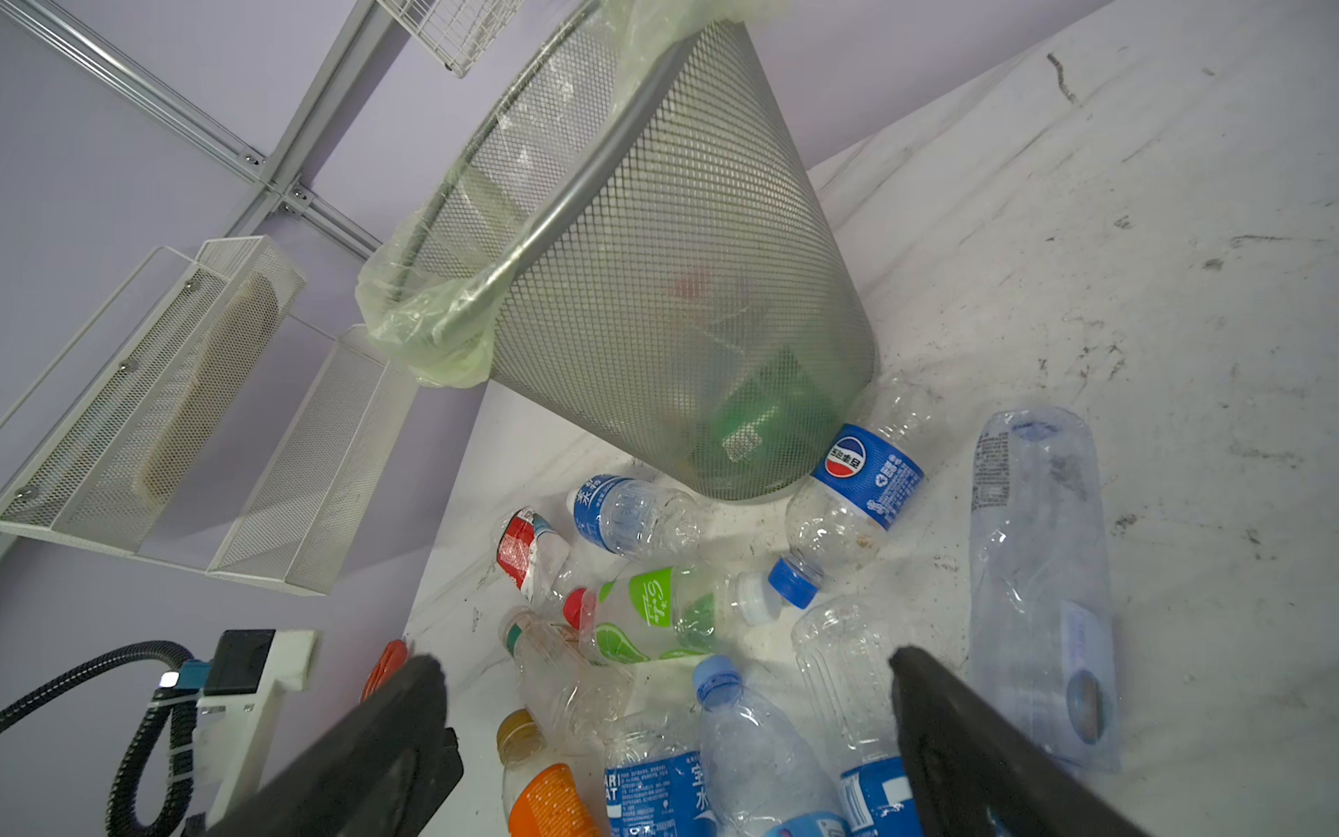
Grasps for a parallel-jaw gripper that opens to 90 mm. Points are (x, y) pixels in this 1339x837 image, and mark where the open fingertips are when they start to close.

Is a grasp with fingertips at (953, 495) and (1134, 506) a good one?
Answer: Yes

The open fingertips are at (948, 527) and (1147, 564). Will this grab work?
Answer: Yes

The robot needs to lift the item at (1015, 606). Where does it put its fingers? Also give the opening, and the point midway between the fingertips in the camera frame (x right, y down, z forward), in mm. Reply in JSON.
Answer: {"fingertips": [[949, 561], [1142, 590]], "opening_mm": 79, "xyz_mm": [196, 83, 246]}

